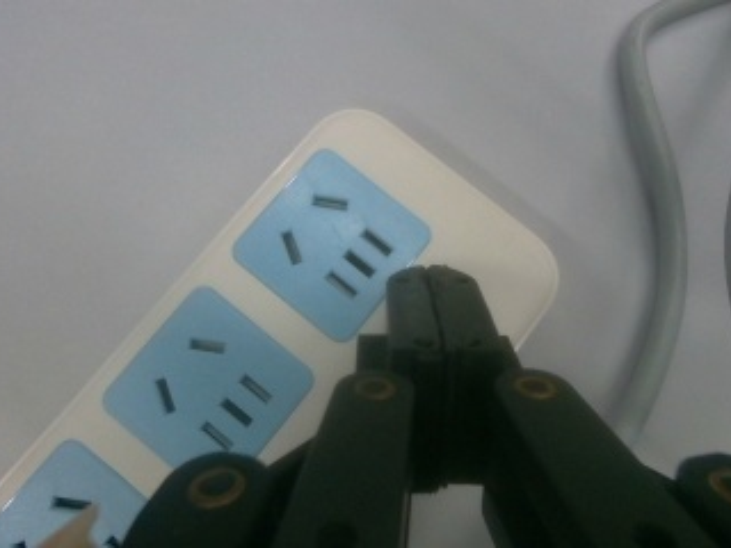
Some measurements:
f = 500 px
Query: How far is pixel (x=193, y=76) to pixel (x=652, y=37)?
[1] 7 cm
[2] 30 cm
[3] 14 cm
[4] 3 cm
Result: 3
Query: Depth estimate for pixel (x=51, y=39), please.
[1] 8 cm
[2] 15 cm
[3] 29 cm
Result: 2
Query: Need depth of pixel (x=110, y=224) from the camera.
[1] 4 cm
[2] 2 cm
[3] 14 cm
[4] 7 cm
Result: 3
